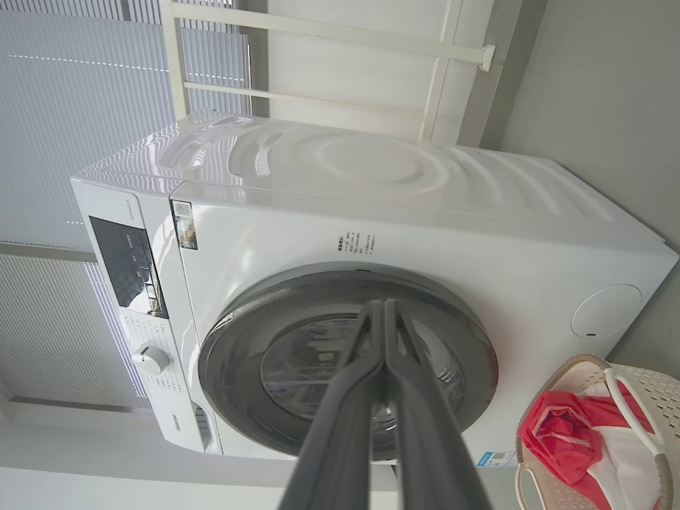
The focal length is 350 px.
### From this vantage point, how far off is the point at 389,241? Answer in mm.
The camera is 464 millimeters from the point at 389,241.

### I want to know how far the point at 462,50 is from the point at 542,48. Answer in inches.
I'd say 10.6 inches.

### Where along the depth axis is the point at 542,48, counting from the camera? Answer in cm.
97.4 centimeters, roughly.

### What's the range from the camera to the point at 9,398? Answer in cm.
About 227.2 centimeters from the camera.

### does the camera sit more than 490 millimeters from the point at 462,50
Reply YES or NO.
YES.

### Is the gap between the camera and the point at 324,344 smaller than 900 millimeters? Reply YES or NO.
YES.

